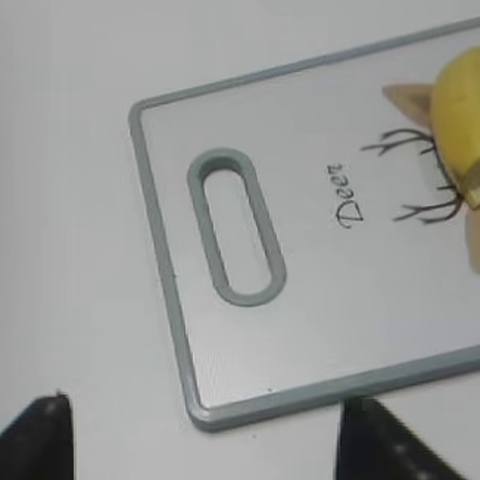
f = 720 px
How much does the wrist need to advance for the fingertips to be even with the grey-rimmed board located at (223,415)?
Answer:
187 mm
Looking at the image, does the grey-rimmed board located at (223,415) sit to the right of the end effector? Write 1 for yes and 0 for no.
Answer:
1
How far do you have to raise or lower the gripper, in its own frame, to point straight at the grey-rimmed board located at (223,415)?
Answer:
112 mm down
